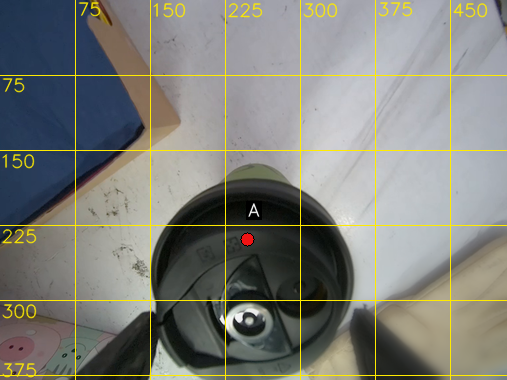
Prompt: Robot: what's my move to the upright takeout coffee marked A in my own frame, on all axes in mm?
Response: That's 0 millimetres to the left, 40 millimetres up and 0 millimetres back.

